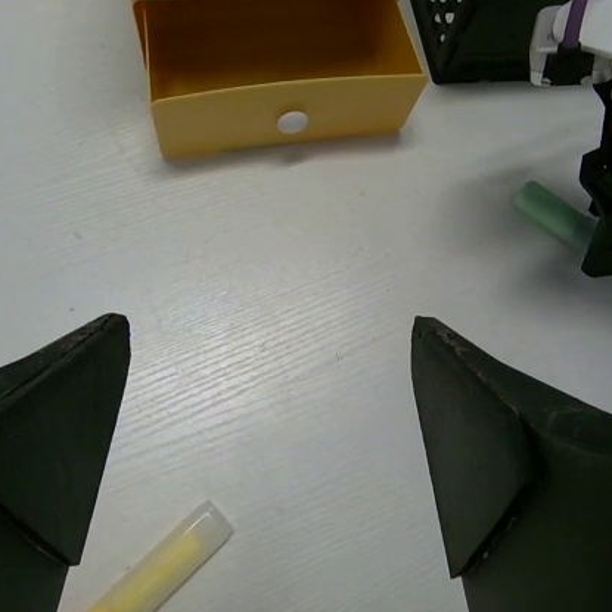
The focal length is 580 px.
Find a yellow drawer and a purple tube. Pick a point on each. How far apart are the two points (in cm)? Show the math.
Yellow drawer: at (310, 65), depth ≈ 45.7 cm
Purple tube: at (575, 11), depth ≈ 28.6 cm
Difference in the image plane ≈ 13.0 cm
Depth difference = 45.7 − 28.6 = 17.1 cm
Distance = √(difference in the image plane² + depth difference²) = √(13.0² + 17.1²) = 21.5 cm
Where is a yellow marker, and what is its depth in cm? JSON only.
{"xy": [196, 539], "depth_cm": 32.0}
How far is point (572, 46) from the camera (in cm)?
28.9
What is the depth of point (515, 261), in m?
0.411
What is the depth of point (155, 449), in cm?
34.1
